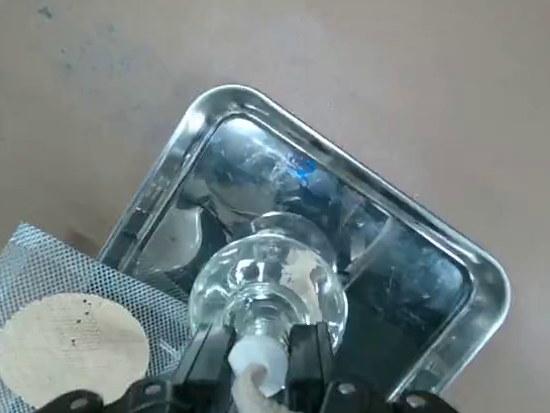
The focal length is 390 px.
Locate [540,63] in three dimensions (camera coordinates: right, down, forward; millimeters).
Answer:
(146, -79, 210)

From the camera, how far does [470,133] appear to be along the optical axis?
0.711ft

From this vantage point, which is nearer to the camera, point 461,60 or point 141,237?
point 461,60

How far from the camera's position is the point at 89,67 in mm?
232

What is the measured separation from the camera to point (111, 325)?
0.754 feet

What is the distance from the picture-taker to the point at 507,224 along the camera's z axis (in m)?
0.220

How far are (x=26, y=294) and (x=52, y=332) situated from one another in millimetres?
27

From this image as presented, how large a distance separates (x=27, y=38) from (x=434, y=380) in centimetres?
31.3

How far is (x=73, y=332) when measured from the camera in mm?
226

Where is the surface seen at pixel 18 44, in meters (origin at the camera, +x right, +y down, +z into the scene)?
(-0.149, -0.094, 0.234)

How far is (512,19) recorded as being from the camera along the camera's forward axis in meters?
0.209

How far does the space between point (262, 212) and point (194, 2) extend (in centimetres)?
12.4

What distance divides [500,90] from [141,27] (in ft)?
0.671

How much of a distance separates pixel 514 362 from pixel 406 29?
20.6 cm

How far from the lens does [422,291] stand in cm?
22.7

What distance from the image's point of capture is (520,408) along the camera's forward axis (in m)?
0.231

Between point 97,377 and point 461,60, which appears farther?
point 97,377

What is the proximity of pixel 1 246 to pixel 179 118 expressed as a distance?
0.140 m

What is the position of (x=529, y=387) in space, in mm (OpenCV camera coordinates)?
(156, 111, 229)

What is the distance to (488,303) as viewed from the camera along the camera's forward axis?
0.704 ft
